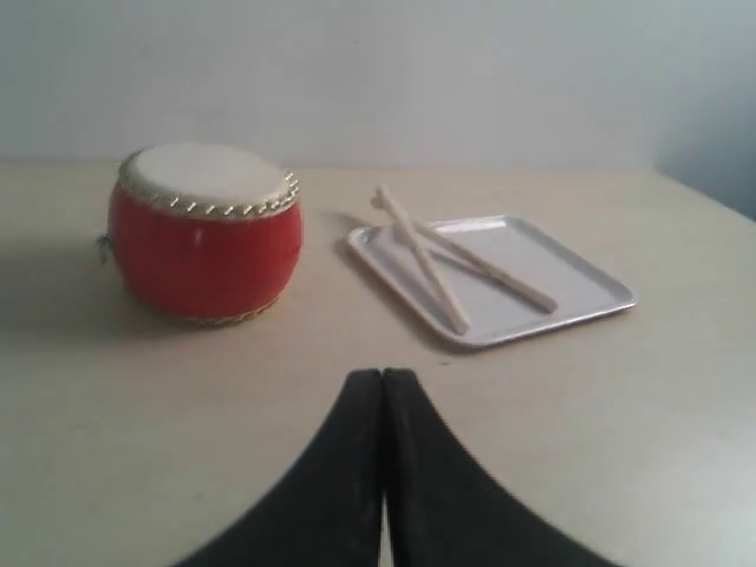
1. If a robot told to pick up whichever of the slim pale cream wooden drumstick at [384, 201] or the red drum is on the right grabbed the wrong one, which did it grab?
the red drum
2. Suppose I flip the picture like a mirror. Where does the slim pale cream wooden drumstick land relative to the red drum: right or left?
left
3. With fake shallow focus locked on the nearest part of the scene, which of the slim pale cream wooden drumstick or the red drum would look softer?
the slim pale cream wooden drumstick
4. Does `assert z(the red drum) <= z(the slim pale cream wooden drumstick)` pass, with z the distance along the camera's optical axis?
yes
